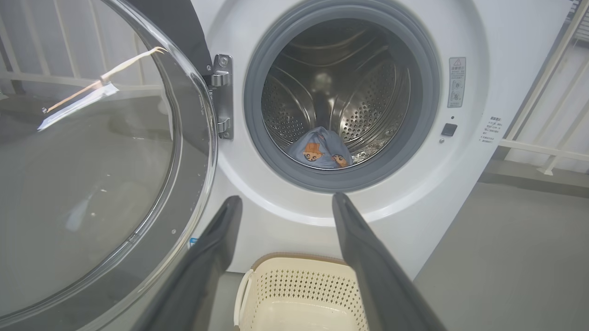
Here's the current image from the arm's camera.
What's the z-distance of the spot at column 178, row 126 from the camera? Answer in inches.

10.0 inches

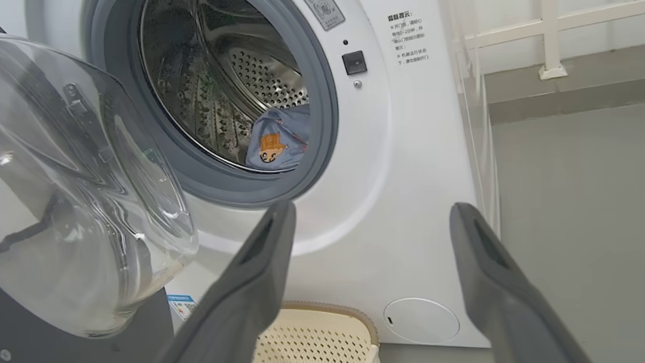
What's the z-distance of the spot at column 345, row 163 from the camera? Answer in inches.

17.5 inches

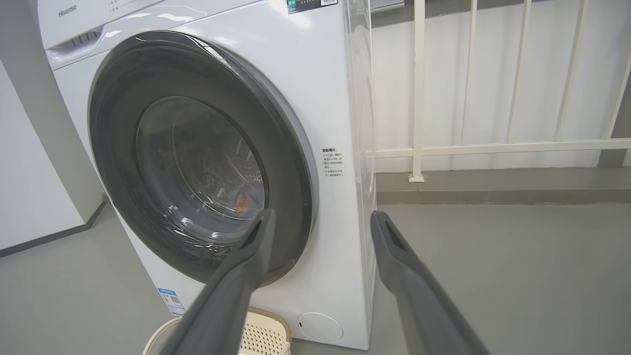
What's the z-distance of the white railing @ column 418, row 99 from the camera? Answer in inches.

38.5 inches

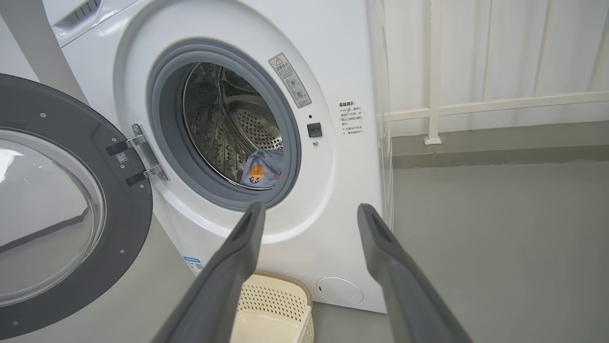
What's the z-distance of the white railing @ column 476, row 104 from the camera? Answer in inches.

35.4 inches

